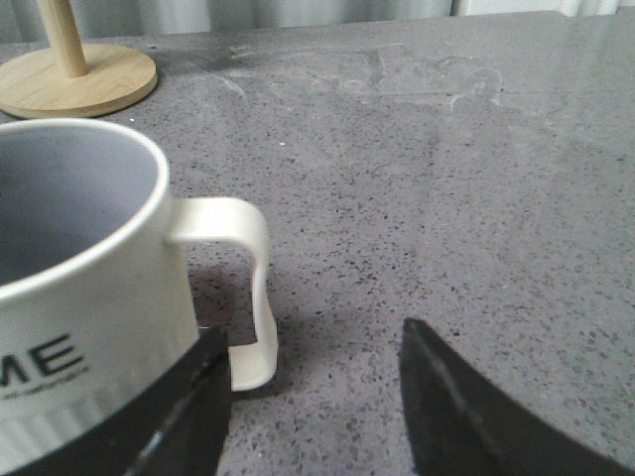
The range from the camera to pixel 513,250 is 25.3 cm.
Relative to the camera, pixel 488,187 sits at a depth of 29.6 cm.
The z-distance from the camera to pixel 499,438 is 6.8 cm.
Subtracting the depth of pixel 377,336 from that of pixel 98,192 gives -4.2 cm.
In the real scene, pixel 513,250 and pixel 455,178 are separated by 6.8 cm, point to point.
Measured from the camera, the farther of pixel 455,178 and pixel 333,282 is pixel 455,178.
